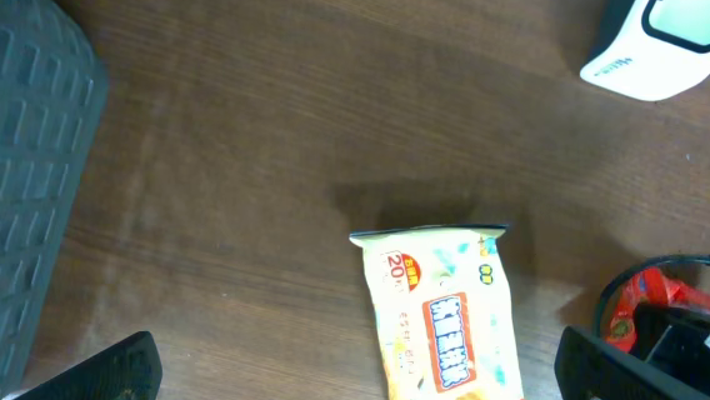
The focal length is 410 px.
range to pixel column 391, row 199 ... 37.8 centimeters.
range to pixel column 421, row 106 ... 38.0 centimeters.
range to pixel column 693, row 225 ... 40.0 centimeters.
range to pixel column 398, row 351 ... 34.2 centimeters.
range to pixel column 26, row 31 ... 22.7 centimeters.
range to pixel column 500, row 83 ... 38.5 centimeters.
